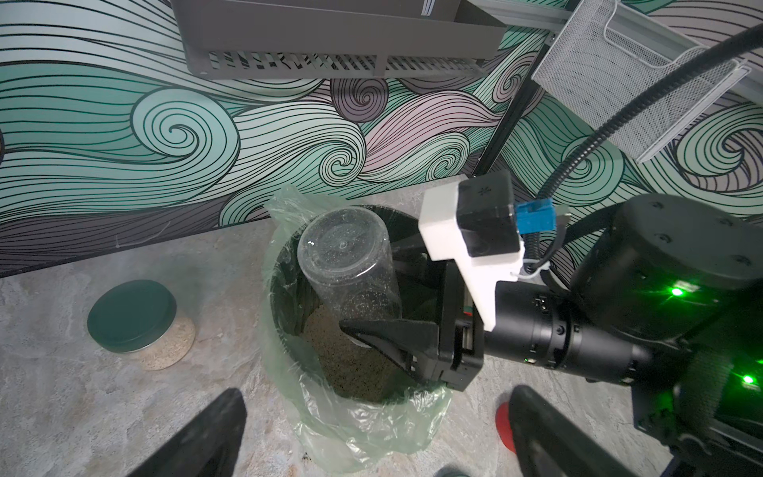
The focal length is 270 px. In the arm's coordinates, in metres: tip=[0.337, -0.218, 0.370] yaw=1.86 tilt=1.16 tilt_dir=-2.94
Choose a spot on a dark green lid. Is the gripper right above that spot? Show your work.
Dark green lid: at (131, 317)
Going straight down, the gripper lands at: (341, 438)
Error right in the picture ≈ -0.254 m
Error up in the picture ≈ 0.120 m
Picture right, in the arm's axes = (cos(yaw), sin(yaw)) = (cos(1.86), sin(1.86)) = (-0.285, 0.958)
Picture up, in the arm's axes = (-sin(yaw), cos(yaw)) = (-0.958, -0.285)
Move = error right × picture right + error up × picture up = -0.254 × (-0.285, 0.958) + 0.120 × (-0.958, -0.285) = (-0.043, -0.278) m
New position = tip + move = (0.337, -0.218) + (-0.043, -0.278) = (0.294, -0.496) m
Length of the move = √((-0.043)² + (-0.278)²) = 0.281 m
Lined up (within 0.02 m)? 0.281 ≥ 0.02, so no
